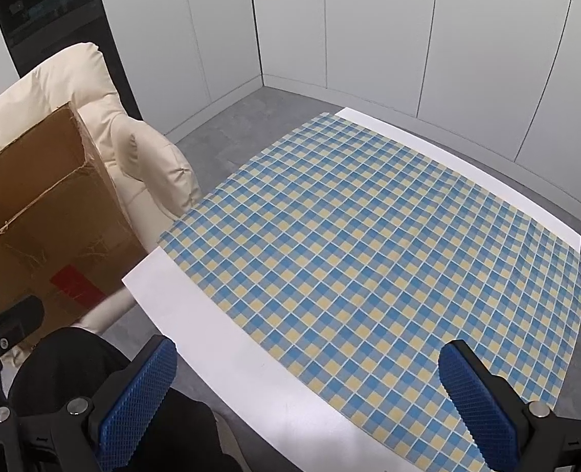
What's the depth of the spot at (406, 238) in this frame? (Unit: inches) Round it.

16 inches.

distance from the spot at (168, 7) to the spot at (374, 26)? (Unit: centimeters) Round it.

84 centimeters.

